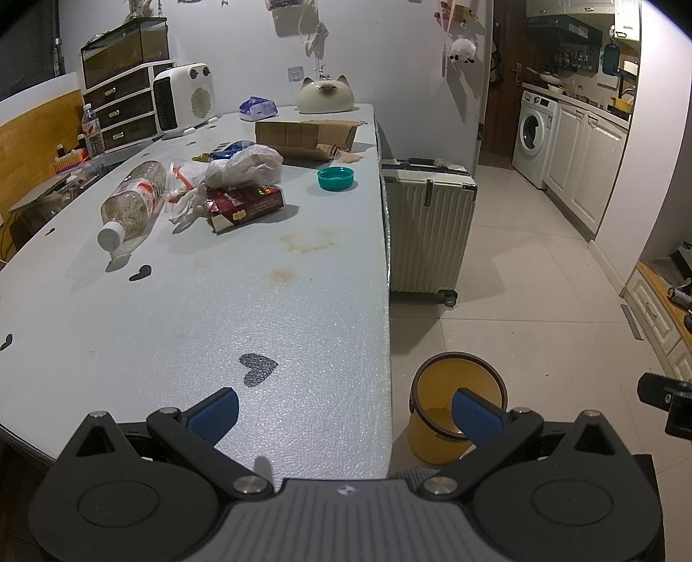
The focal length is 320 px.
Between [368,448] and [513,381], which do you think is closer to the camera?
[368,448]

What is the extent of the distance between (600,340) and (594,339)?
0.040 meters

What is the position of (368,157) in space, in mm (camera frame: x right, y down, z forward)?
(40, -268, 499)

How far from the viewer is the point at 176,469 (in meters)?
0.060

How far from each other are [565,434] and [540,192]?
2.908m

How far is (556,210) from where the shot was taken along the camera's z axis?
201.3 cm

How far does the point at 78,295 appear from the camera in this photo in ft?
0.891

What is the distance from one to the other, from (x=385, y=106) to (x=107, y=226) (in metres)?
1.021

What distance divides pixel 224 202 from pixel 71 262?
248 millimetres

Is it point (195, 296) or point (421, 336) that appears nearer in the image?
point (195, 296)

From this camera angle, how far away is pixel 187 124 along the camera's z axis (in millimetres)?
780

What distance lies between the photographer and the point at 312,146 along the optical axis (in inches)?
17.29

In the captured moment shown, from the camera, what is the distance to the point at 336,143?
0.518 meters

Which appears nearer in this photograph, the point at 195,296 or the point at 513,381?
the point at 195,296

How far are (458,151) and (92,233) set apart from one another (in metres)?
1.170

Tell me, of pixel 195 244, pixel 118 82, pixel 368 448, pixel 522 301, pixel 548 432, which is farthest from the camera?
pixel 522 301

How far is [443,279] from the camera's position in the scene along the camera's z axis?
4.007 ft

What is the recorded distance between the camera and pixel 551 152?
1948mm

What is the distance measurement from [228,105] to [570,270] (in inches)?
73.35

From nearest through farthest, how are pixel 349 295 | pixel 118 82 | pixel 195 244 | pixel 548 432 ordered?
pixel 548 432
pixel 349 295
pixel 195 244
pixel 118 82

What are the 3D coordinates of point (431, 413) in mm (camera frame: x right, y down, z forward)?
(273, 304, 958)

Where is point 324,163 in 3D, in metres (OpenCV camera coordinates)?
(-0.032, -0.247, 0.482)

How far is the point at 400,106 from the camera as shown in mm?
955
